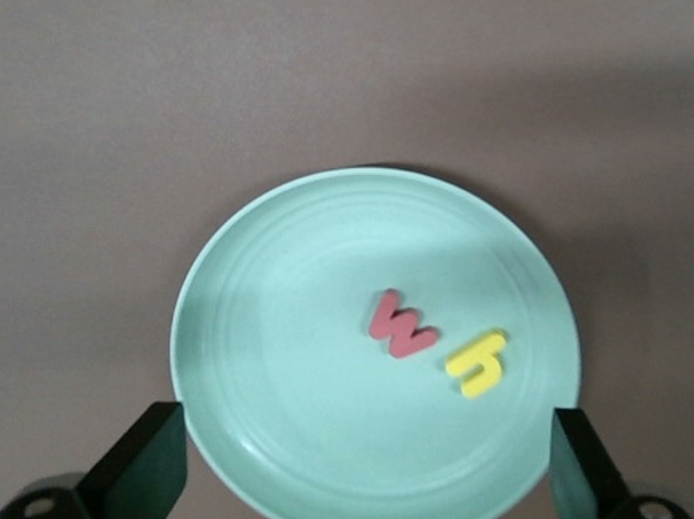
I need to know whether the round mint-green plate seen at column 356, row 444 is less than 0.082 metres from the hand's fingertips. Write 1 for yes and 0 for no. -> 0
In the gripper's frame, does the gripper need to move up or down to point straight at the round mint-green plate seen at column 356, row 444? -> down
